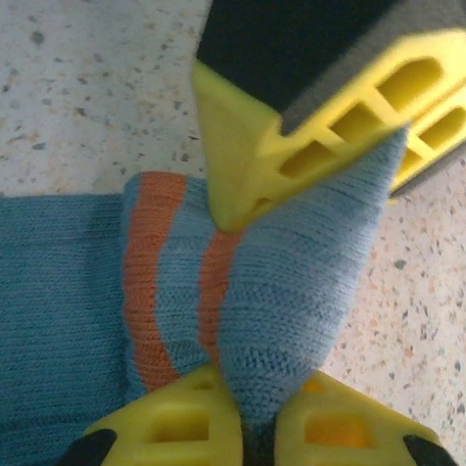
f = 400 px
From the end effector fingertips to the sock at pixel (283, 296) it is 3.1 centimetres.
